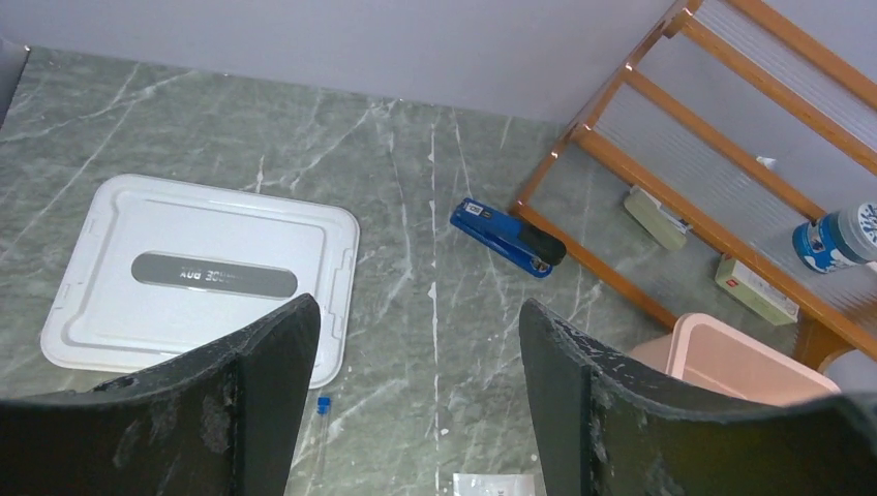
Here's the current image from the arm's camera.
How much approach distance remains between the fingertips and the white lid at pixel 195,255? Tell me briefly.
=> Close to 222 mm.
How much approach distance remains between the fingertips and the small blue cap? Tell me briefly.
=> Close to 94 mm.
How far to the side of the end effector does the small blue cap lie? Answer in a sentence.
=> It comes to 116 mm to the left.
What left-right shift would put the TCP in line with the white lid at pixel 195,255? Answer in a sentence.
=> I'd say 263 mm to the left.
